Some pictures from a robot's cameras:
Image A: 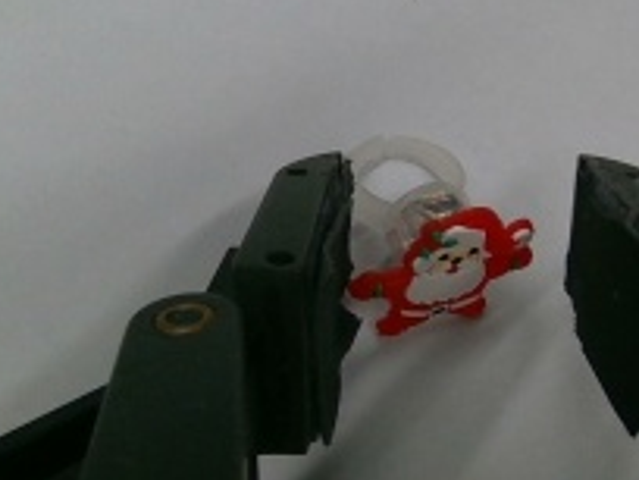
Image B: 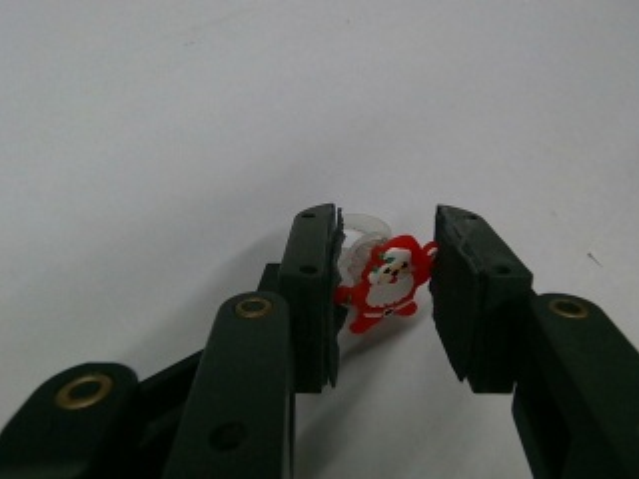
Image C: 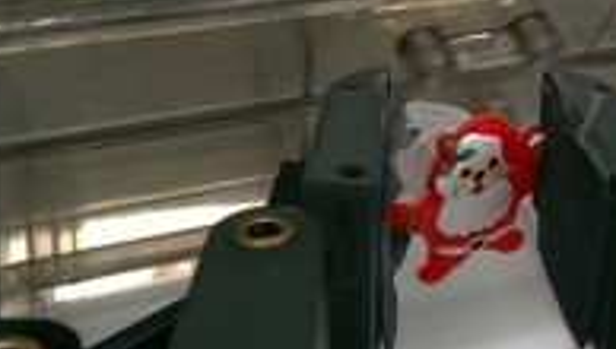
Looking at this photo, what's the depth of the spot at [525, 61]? 151 mm
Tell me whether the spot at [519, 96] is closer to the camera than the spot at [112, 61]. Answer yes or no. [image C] no
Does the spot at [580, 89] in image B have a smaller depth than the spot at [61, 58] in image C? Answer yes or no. no
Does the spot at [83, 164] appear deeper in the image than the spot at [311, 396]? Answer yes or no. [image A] yes
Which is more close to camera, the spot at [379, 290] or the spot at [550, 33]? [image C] the spot at [379, 290]
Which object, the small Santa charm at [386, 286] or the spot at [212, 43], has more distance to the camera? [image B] the spot at [212, 43]
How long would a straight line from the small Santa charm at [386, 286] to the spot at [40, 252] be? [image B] 77 mm
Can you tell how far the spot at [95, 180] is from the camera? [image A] 104 mm
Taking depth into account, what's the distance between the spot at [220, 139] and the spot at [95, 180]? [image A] 19 mm
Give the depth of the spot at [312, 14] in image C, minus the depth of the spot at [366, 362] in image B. 24 mm
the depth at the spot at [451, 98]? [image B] 145 mm
